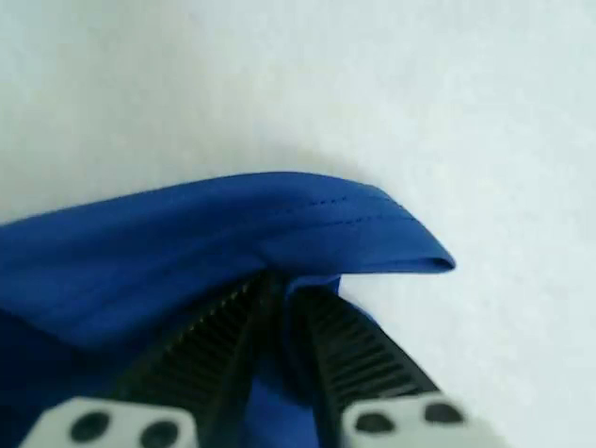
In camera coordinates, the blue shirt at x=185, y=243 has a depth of 12.0 cm.
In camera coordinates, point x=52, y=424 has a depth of 7.1 cm.
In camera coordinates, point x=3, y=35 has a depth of 12.1 cm.
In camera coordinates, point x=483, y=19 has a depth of 13.6 cm.
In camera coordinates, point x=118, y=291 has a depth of 11.8 cm.
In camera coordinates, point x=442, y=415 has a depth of 7.6 cm.
